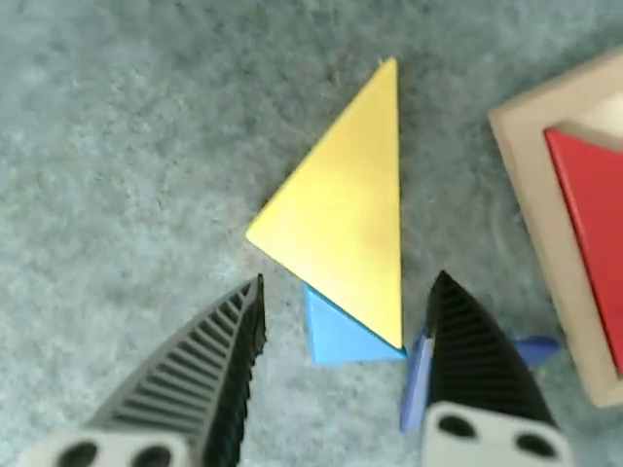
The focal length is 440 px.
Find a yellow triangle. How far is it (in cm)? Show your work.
Location: (346, 208)
Opposite edges: (267, 205), (399, 202)
Size in pixels = √((399 − 267)² + (205 − 202)²) = 132 px
Real size ≈ 4.4 cm
Depth = focal length × real size / size in pixels = 440 × 4.4 / 132 = 14.7 cm
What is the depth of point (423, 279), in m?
0.169
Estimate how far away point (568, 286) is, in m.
0.150
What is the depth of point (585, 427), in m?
0.178
